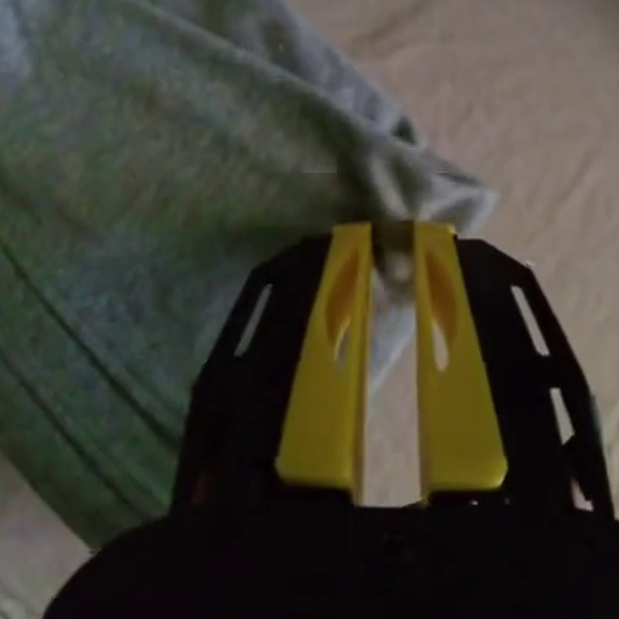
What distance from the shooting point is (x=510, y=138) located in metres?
0.25

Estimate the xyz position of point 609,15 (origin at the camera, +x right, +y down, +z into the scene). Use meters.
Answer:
(0.268, -0.264, 0.247)

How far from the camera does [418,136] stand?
244mm

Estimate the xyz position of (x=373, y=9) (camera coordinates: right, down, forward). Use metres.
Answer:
(0.038, -0.213, 0.244)

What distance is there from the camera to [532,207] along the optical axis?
250 millimetres

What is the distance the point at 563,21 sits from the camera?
247mm

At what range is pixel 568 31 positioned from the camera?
24.7cm

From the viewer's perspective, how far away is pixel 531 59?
24.8cm

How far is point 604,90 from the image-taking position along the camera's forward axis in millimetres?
249

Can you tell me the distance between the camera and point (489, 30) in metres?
0.25

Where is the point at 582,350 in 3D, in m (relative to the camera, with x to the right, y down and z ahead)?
(0.189, 0.036, 0.252)

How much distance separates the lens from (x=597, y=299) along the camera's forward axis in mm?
252
